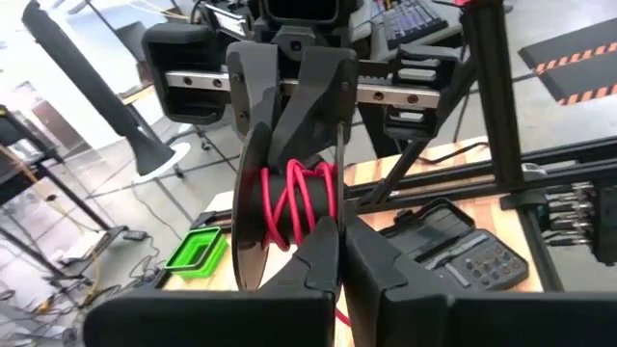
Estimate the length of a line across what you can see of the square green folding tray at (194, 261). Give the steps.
Physical size ≈ 13.4 cm
Edges: (182, 277), (218, 227)
Size in pixels = √((218 - 182)² + (277 - 227)²) = 62 px
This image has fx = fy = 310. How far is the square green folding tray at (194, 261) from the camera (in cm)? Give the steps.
Distance = focal length · physical size / size in pixels = 310 · 13.4 / 62 = 67.0 cm
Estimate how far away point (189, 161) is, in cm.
394.7
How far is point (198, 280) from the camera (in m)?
0.693
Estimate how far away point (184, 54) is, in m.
0.191
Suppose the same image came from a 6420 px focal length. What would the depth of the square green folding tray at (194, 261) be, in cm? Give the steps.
Distance = focal length · physical size / size in pixels = 6420 · 13.4 / 62 = 1387.5 cm
